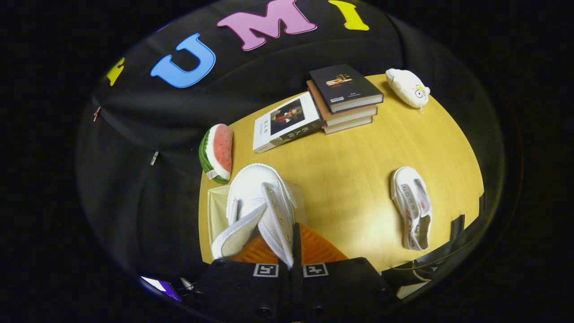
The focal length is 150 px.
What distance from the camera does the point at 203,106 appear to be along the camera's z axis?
613mm

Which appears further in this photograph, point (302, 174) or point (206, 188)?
point (206, 188)

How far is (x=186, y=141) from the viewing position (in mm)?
736

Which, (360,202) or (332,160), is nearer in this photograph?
(360,202)

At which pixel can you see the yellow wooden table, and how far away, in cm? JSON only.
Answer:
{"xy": [358, 170], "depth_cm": 37.0}

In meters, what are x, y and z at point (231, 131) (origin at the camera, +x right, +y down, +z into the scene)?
(-0.288, -0.200, 0.647)

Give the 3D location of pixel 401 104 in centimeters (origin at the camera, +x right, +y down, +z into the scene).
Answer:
(40.3, -26.7, 37.9)

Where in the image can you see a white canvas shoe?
(258, 202)

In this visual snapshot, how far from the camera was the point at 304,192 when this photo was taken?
1.359 ft

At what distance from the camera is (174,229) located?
1.966ft

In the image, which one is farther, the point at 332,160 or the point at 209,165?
the point at 209,165

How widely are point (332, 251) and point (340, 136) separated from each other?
416 millimetres

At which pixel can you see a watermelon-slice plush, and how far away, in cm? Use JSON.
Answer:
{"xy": [216, 153], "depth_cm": 51.6}

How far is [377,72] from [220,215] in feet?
3.490

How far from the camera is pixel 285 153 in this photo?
0.496 metres

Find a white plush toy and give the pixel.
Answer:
(407, 87)

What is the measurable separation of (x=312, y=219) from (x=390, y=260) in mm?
262

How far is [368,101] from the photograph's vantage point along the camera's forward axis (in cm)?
33.0

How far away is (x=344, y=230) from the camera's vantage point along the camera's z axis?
1.055ft

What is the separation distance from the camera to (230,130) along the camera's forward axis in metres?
0.633

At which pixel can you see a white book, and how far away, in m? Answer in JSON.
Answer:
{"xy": [287, 120], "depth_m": 0.470}

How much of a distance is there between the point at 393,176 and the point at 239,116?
0.782 m
